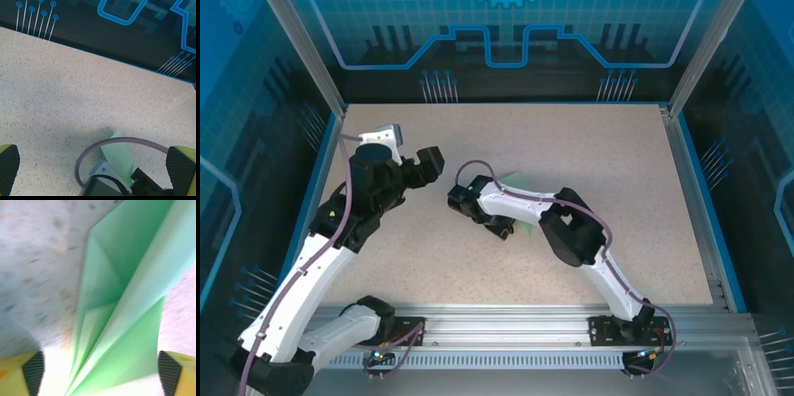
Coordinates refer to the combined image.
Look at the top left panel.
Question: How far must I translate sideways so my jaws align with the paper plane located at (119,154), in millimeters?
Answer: 69 millimeters right

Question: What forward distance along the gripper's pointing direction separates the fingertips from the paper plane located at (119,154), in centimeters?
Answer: 25.4 centimeters

